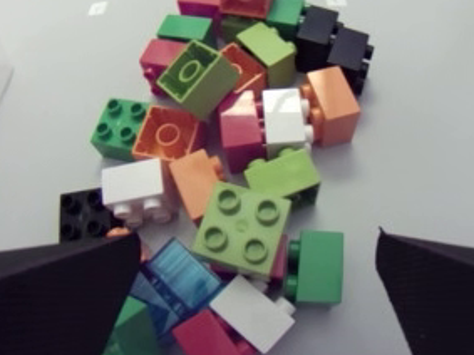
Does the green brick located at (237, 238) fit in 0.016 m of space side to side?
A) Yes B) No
B
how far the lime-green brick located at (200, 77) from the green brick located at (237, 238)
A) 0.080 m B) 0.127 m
A
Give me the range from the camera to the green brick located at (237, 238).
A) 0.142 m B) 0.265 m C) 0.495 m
A
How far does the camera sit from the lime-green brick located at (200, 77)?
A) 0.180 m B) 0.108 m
A
